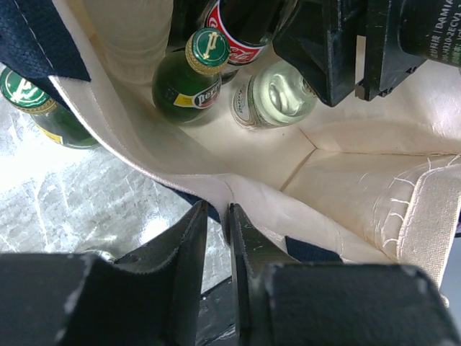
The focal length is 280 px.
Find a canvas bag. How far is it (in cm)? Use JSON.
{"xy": [359, 182], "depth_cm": 24.8}
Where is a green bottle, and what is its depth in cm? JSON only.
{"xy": [186, 83], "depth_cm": 22.5}
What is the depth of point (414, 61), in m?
0.150
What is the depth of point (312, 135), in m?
0.393
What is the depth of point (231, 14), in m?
0.210
